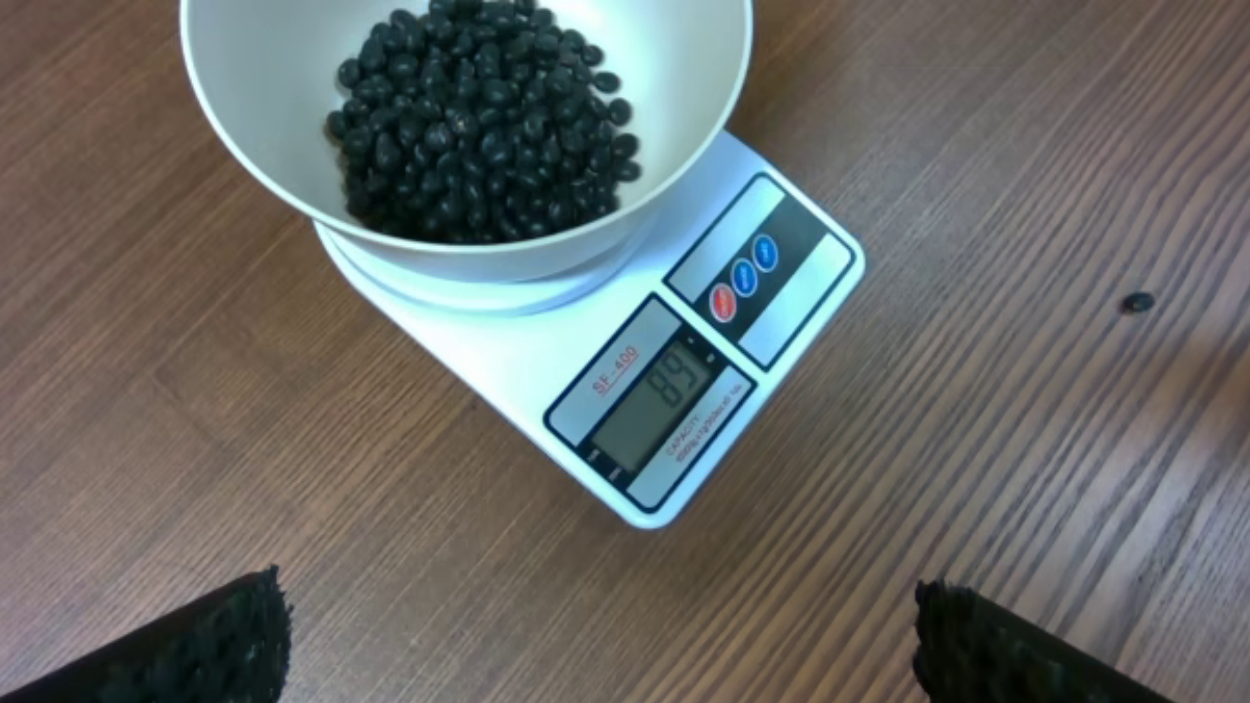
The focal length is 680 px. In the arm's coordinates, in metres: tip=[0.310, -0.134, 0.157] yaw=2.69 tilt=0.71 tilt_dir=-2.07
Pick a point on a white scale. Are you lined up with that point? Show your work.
White scale: at (631, 354)
Going straight down, the gripper lands at: (596, 575)
Error right in the image ~ 0.012 m
Error up in the image ~ 0.083 m
Image right, in the arm's axes = (cos(yaw), sin(yaw)) = (cos(2.69), sin(2.69)) = (-0.900, 0.436)
Image up, in the arm's axes = (-sin(yaw), cos(yaw)) = (-0.436, -0.900)
Move = error right * image right + error up * image up = 0.012 * (-0.900, 0.436) + 0.083 * (-0.436, -0.900) = (-0.047, -0.069) m
New position = tip + move = (0.310, -0.134) + (-0.047, -0.069) = (0.263, -0.203) m
Distance to move = sqrt((-0.047)**2 + (-0.069)**2) = 0.083 m
Lined up (within 0.02 m)? 0.083 >= 0.02, so no
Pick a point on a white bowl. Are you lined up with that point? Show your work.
White bowl: at (267, 48)
Going straight down, the gripper lands at: (596, 575)
Error right in the image ~ -0.113 m
Error up in the image ~ 0.170 m
Image right, in the arm's axes = (cos(yaw), sin(yaw)) = (cos(2.69), sin(2.69)) = (-0.900, 0.436)
Image up, in the arm's axes = (-sin(yaw), cos(yaw)) = (-0.436, -0.900)
Move = error right * image right + error up * image up = -0.113 * (-0.900, 0.436) + 0.170 * (-0.436, -0.900) = (0.028, -0.202) m
New position = tip + move = (0.310, -0.134) + (0.028, -0.202) = (0.338, -0.336) m
Distance to move = sqrt(0.028**2 + (-0.202)**2) = 0.204 m
Lined up (within 0.02 m)? 0.204 >= 0.02, so no
